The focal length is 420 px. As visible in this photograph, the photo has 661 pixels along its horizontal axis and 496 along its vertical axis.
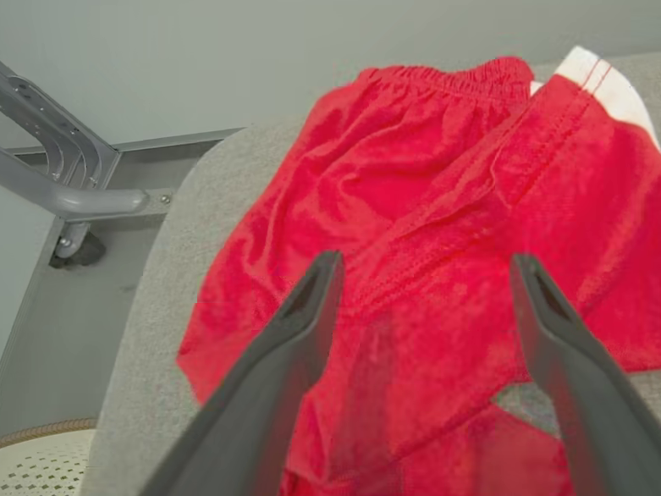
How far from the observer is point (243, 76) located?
23.46 inches

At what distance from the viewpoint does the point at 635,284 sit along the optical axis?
0.382 feet

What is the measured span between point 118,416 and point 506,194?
20.1cm

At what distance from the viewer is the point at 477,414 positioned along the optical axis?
0.125m

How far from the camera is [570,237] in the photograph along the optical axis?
123mm

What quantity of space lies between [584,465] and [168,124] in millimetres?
758

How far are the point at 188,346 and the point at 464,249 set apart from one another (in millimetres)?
109

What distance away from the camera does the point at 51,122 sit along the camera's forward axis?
2.345ft

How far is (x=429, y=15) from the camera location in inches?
18.07

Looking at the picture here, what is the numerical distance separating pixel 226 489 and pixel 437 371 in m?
0.079

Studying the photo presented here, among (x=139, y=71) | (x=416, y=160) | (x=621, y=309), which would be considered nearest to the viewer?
(x=621, y=309)

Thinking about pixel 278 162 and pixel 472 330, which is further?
pixel 278 162

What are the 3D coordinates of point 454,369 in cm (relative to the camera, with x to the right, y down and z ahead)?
(3.8, 3.7, 12.3)

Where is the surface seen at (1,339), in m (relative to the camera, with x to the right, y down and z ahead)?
(-0.445, 0.126, 0.643)

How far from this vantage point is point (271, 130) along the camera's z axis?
0.276 metres

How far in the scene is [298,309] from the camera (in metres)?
0.089

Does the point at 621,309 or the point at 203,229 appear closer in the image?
the point at 621,309

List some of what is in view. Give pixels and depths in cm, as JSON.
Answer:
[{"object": "basket", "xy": [16, 493], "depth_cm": 51.6}]
